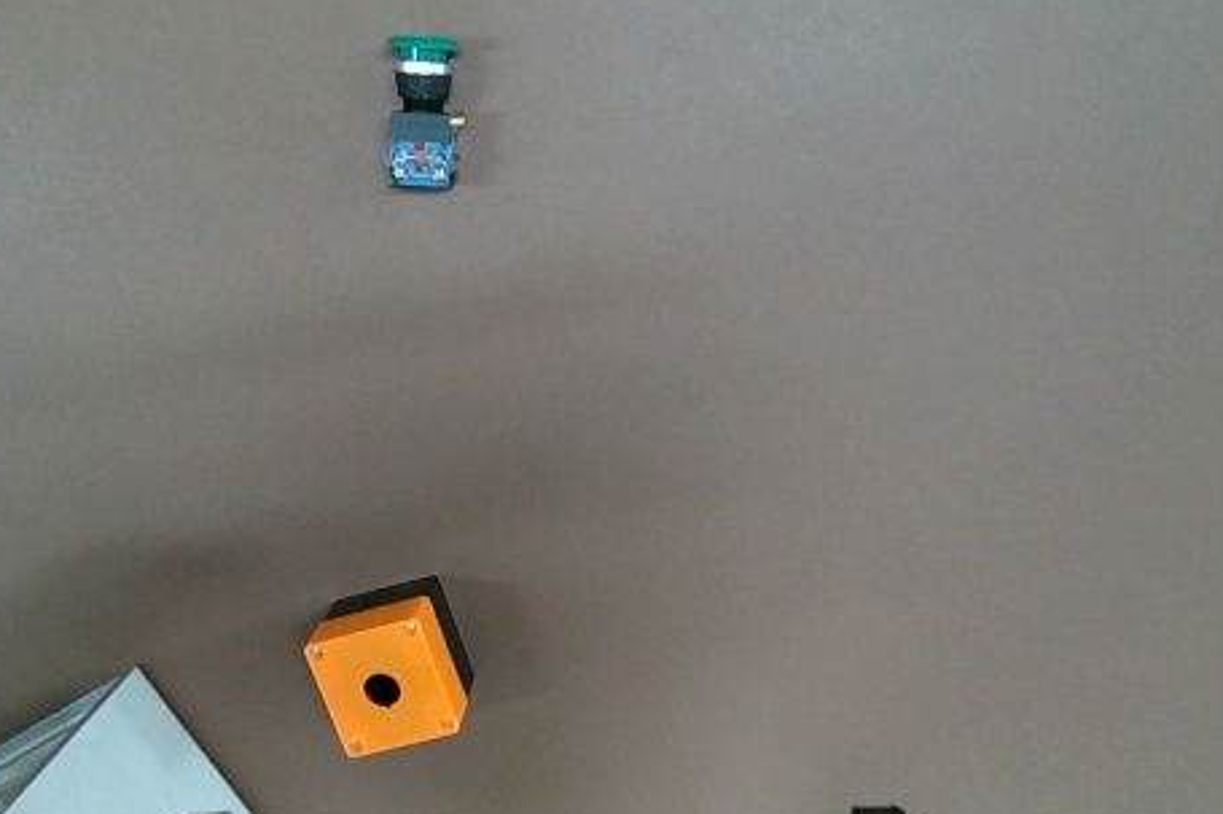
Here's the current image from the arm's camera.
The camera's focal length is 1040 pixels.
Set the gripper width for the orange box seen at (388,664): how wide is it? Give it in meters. 0.087 m.
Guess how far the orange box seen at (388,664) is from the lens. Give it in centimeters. 61.0 cm.
